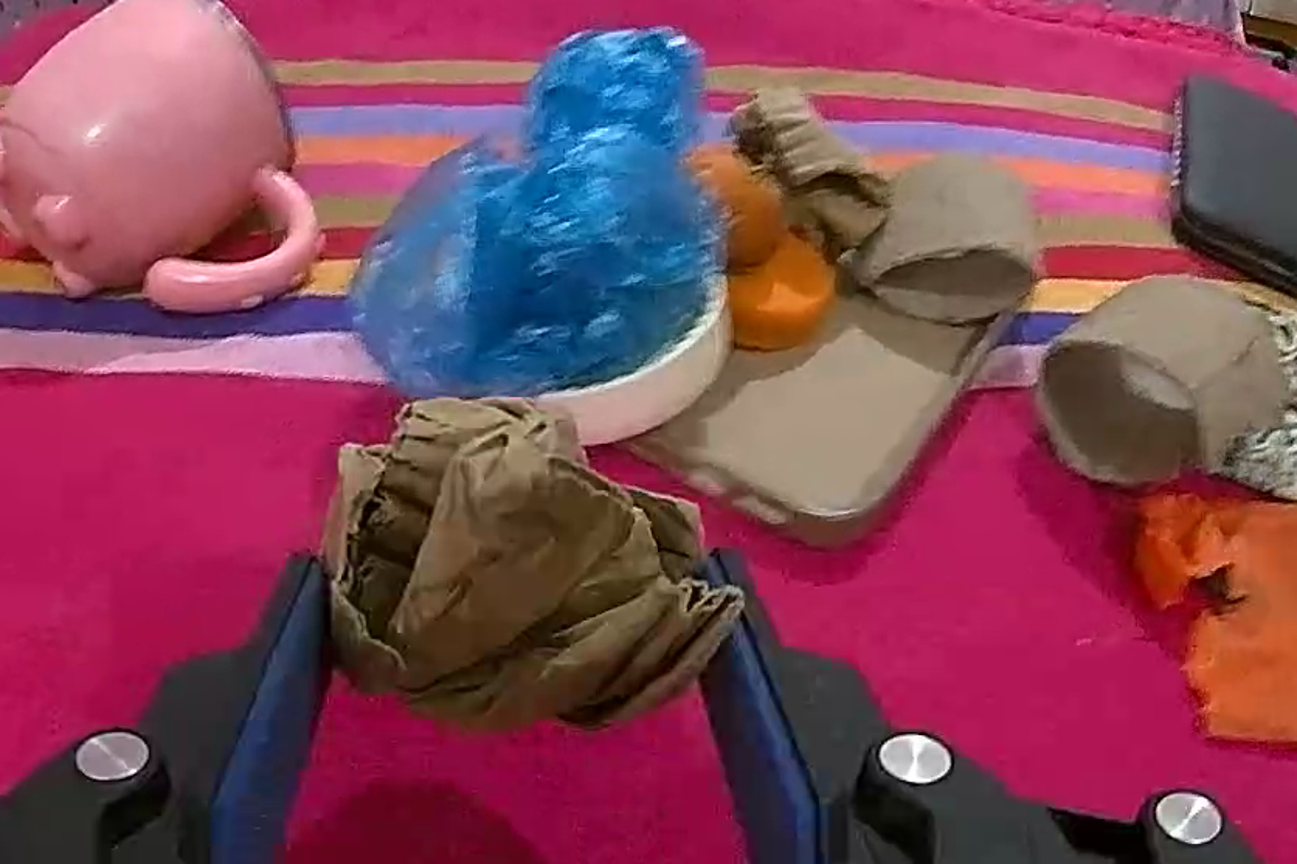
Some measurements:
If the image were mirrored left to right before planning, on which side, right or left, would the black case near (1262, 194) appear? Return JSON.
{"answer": "left"}
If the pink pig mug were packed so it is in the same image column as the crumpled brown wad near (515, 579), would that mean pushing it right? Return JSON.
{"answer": "yes"}
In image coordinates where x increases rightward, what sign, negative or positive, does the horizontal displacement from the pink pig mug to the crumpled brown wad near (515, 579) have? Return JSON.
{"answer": "positive"}
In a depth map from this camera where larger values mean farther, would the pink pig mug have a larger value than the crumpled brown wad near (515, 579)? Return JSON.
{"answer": "yes"}
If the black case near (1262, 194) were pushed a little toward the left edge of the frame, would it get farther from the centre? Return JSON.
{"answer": "no"}
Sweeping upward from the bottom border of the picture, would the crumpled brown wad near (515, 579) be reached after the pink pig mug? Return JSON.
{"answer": "no"}
